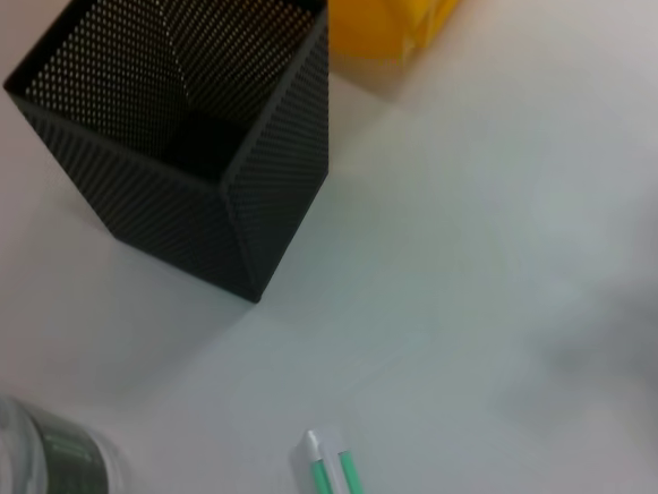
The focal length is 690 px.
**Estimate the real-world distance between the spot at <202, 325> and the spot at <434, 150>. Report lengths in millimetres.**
129 mm

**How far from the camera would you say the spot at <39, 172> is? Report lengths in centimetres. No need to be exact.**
31 cm

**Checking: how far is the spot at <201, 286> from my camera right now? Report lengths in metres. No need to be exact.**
0.29 m

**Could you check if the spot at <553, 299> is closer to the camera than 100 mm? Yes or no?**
No

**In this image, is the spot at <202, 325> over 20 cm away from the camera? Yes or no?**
Yes

